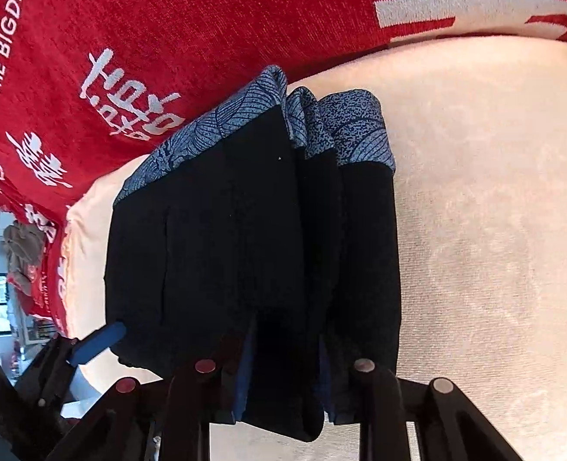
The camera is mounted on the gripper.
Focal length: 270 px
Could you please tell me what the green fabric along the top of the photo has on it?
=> The fabric along the top is actually red, and it has white characters and lettering on it.
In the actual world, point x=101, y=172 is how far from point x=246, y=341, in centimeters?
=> Approximately 47.6 centimetres.
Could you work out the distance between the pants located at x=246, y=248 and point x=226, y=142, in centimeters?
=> Approximately 6.5 centimetres.
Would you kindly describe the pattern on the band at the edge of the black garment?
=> The band has a pattern of fine, curving lines in dark and light blue-grey.
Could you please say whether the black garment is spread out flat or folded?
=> The black garment is folded.
